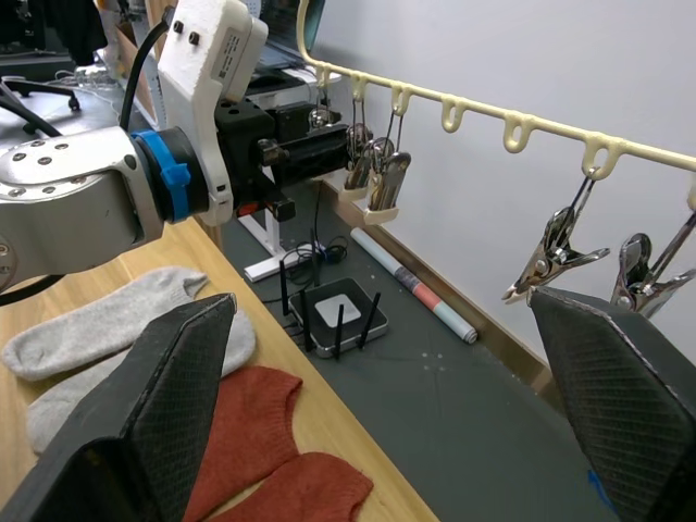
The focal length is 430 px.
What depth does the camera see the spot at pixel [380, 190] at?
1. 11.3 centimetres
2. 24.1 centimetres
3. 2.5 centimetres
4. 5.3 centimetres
2.
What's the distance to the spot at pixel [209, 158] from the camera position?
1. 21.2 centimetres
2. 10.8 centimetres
1.
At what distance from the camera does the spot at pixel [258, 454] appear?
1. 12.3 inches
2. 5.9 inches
1.
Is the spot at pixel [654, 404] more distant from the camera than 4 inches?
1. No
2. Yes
1.
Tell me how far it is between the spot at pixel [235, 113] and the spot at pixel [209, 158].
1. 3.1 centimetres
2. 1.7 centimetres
1.
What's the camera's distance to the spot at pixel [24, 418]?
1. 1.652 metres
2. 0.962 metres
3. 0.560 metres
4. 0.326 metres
4.
